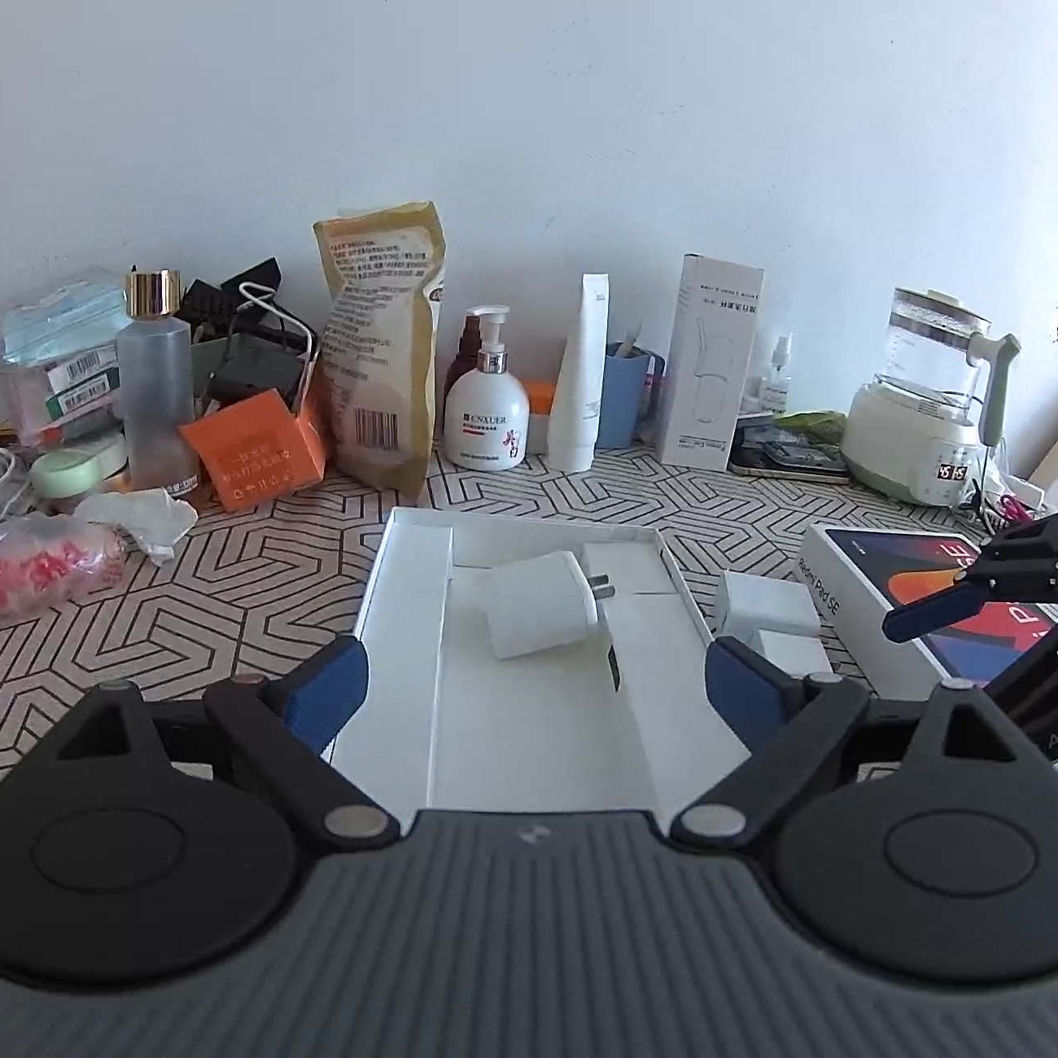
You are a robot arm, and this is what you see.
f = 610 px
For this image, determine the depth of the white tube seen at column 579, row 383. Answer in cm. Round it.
53cm

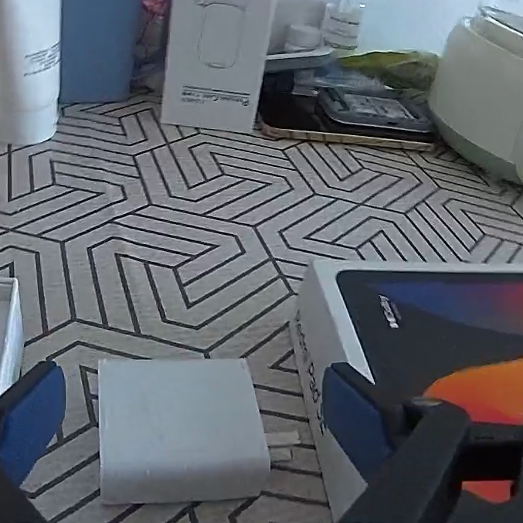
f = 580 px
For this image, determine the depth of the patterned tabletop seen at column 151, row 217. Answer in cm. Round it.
34cm

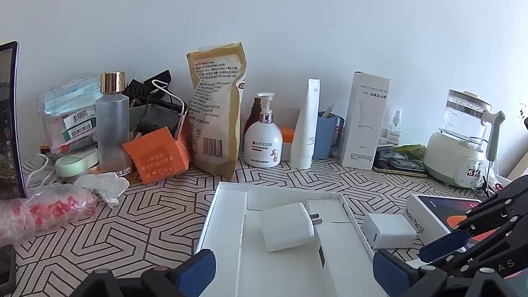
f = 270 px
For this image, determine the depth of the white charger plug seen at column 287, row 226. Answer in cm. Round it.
29cm

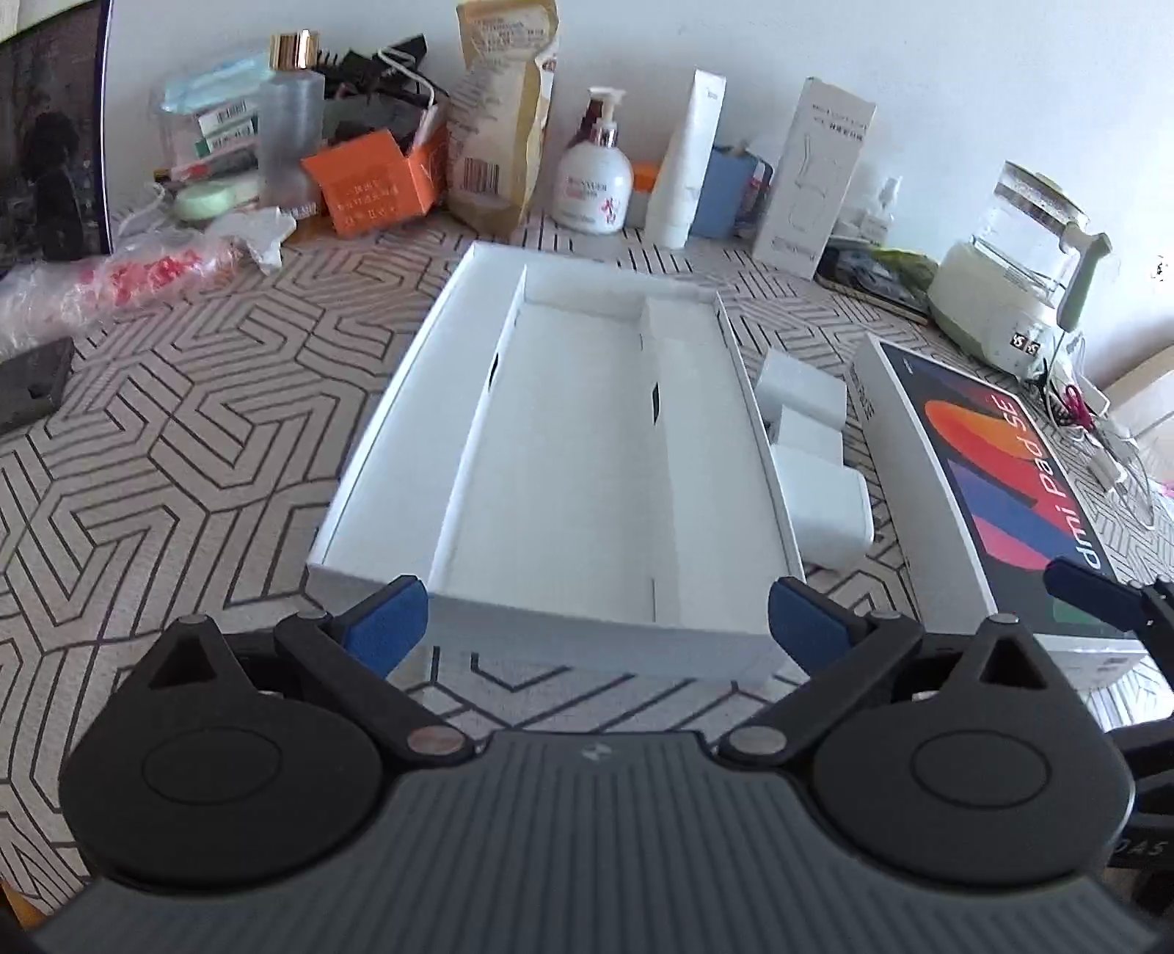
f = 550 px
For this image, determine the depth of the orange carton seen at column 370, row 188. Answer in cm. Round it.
38cm

